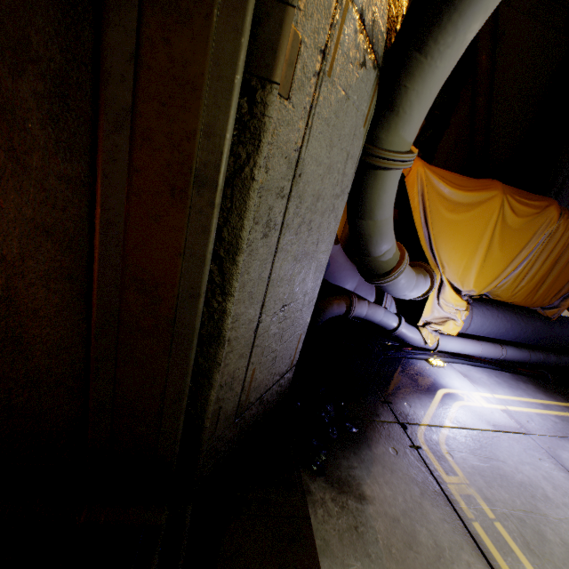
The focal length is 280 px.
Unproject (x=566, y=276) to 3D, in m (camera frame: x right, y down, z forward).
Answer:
(4.45, -0.13, 4.48)

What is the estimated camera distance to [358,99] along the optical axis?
1530 mm

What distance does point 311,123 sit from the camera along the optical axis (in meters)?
1.20

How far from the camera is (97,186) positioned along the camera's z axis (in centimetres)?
85

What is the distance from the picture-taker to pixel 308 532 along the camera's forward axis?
1552 millimetres

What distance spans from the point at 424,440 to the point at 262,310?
2060 millimetres

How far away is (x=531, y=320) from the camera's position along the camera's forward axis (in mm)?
4758

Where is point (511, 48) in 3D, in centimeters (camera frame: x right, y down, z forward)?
(346, -359, 433)

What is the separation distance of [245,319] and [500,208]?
4137 mm

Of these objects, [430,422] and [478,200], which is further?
[478,200]

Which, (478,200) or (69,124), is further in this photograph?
(478,200)

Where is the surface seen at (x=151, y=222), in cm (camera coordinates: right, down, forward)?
(-42, -20, 91)

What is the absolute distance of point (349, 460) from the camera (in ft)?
6.82

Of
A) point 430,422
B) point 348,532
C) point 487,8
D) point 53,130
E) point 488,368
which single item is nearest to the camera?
point 53,130

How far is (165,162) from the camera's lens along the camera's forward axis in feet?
2.79

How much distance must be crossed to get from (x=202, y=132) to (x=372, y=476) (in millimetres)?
2312

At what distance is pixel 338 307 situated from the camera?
141 inches

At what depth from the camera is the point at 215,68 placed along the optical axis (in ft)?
2.58

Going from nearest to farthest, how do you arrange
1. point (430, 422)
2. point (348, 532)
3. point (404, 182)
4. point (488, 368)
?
point (348, 532)
point (430, 422)
point (404, 182)
point (488, 368)

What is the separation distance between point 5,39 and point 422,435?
10.8 feet

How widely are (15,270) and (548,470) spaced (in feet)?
12.9

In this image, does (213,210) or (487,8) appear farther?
(487,8)

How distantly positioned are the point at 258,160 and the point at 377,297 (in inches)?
139
